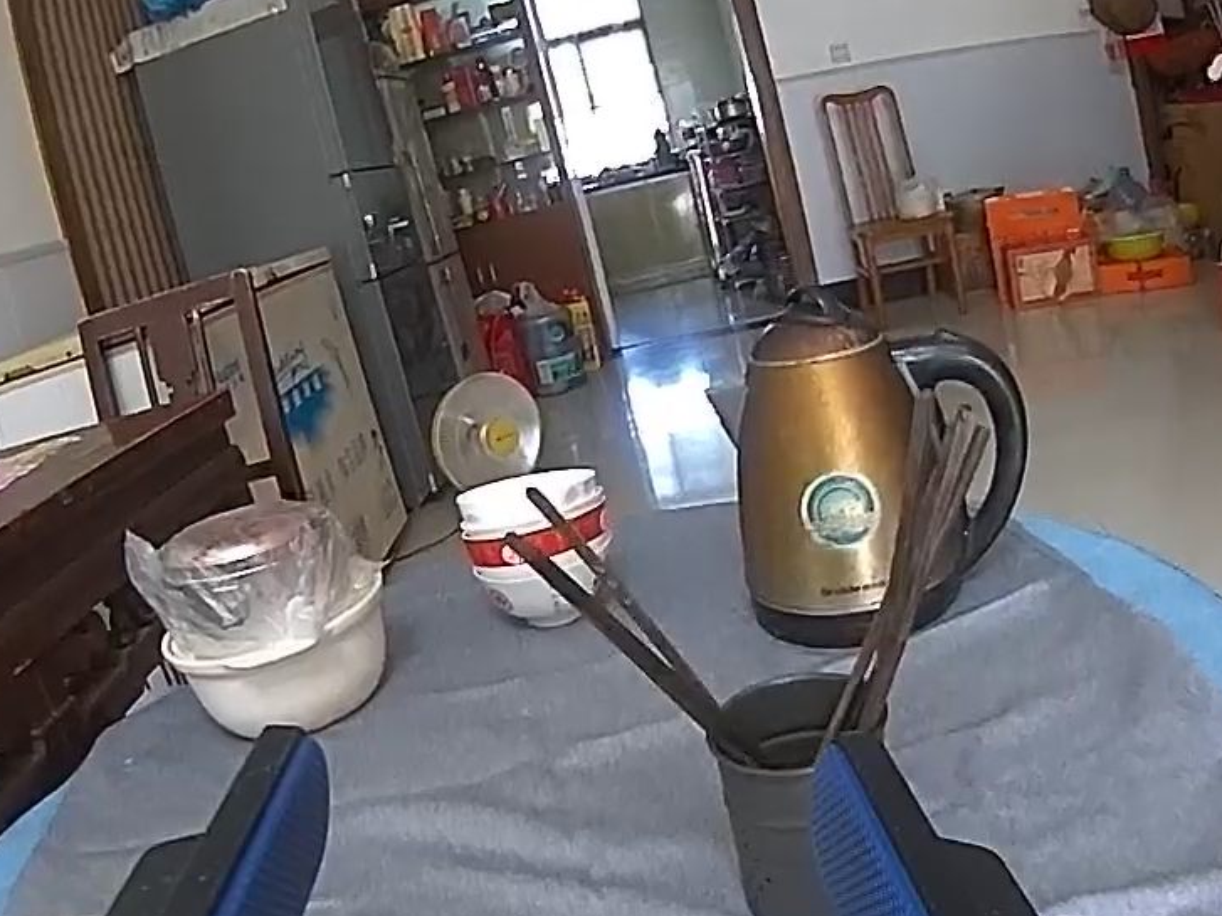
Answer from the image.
> I need the length of the plastic-wrapped lid at pixel [247, 579]. In centimetres, please. Just the number.
16.2
> i need the depth for the plastic-wrapped lid at pixel [247, 579]
In centimetres, please. Just the number.
71.4
> Which has the larger depth value, the kettle at pixel [826, 419] or the dark holder at pixel [779, 723]?
kettle
